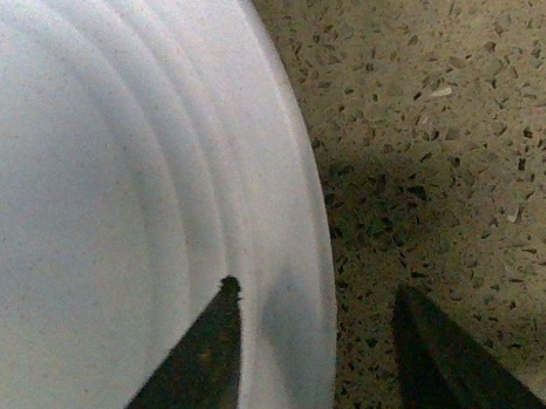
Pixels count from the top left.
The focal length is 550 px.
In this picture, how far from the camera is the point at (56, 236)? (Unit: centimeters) 11.4
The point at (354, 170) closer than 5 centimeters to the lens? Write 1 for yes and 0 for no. 0
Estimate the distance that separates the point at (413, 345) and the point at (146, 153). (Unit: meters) 0.063
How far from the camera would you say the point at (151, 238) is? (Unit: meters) 0.111
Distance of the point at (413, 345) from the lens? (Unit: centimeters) 8.8
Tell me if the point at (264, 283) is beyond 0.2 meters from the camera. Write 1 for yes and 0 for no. 0
